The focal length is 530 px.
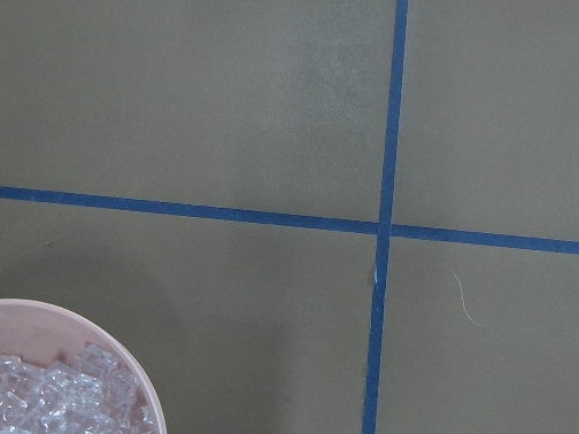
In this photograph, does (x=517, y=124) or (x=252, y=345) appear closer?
(x=252, y=345)

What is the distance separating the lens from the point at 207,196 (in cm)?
44.2

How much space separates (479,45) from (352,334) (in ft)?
0.90

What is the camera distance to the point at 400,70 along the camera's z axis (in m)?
0.46

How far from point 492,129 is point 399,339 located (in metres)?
0.19

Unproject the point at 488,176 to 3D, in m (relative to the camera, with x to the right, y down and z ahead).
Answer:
(0.165, -0.034, 0.436)

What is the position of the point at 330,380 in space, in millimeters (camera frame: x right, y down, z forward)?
(31, 126, 405)

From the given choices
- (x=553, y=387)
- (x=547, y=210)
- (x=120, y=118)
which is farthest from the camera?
(x=120, y=118)

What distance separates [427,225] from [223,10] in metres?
0.26

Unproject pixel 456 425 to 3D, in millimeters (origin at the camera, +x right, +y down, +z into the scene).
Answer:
(126, 157, 393)

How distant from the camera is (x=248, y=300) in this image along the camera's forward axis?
422mm

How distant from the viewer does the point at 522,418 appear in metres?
0.39

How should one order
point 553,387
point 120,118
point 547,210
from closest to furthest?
point 553,387
point 547,210
point 120,118

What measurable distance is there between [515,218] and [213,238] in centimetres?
24.6

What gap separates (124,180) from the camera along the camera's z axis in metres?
0.45

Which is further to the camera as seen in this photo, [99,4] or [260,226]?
[99,4]

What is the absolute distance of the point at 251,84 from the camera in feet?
1.52

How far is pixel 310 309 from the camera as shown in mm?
418

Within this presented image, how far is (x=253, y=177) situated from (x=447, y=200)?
161 mm

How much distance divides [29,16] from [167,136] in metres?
0.17

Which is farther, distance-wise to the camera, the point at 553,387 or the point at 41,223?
the point at 41,223

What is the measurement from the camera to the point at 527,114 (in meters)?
0.45

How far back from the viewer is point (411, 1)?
476 mm
